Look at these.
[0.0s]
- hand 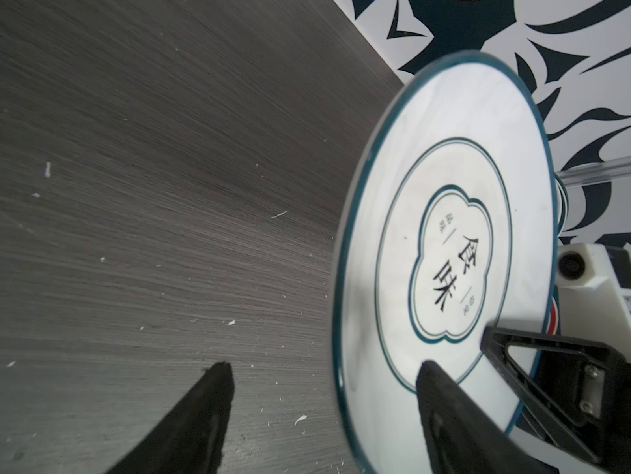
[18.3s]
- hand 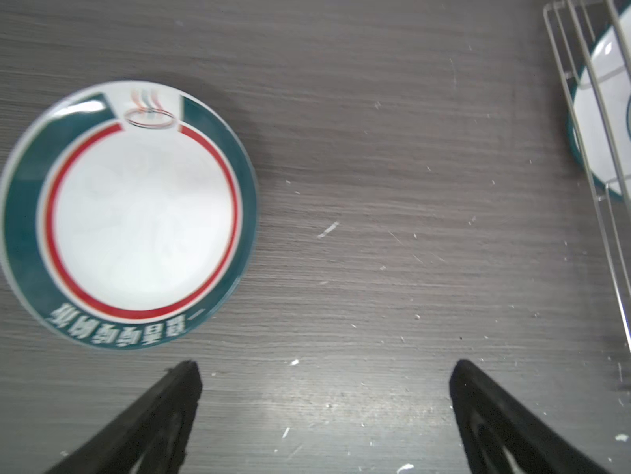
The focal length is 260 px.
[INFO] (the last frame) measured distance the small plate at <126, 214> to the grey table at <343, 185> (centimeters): 19
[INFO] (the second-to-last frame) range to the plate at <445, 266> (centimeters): 14
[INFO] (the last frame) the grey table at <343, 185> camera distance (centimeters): 25
